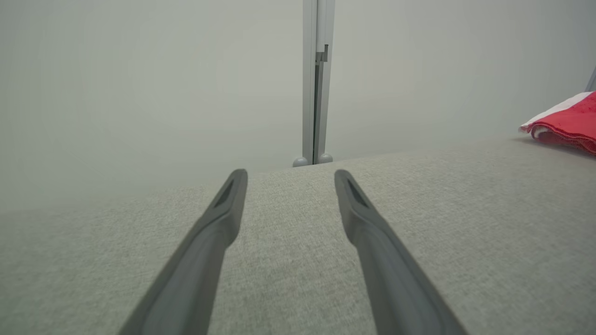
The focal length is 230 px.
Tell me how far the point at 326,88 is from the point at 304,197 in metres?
0.375

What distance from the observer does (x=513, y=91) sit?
703 millimetres

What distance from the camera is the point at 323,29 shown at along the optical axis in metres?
0.471

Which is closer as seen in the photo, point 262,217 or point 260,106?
point 262,217

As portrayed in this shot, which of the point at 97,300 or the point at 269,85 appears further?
the point at 269,85

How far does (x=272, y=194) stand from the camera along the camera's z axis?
22.6 cm

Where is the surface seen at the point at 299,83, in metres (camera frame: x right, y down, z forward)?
(0.002, -0.174, 0.501)

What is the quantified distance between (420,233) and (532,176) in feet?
0.647

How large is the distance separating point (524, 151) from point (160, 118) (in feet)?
2.084

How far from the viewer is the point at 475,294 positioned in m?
0.121

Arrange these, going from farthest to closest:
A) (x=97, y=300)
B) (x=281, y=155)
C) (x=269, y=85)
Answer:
(x=281, y=155) → (x=269, y=85) → (x=97, y=300)

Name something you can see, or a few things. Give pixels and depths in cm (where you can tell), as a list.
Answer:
- slim grey metal post [318,92]: 52.8 cm
- plain pale wall [139,92]: 41.4 cm
- white band [564,106]

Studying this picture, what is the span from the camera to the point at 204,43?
41.4cm

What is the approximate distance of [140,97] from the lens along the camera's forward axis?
16.41 inches

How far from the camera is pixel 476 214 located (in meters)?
0.183

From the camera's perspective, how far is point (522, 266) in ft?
0.446

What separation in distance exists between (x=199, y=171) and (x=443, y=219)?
1.558 ft

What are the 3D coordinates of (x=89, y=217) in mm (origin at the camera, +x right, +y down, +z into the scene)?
(-193, 51, 202)
